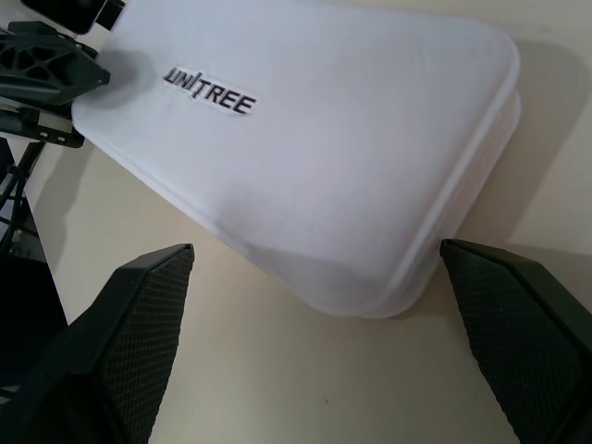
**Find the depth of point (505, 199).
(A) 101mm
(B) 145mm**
A

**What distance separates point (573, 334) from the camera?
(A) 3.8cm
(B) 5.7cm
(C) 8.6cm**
B

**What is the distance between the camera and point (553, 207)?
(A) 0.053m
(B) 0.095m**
B

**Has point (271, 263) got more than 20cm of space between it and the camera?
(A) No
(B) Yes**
A

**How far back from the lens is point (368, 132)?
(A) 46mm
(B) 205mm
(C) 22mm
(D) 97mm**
D

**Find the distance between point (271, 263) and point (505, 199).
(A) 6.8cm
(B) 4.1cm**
A

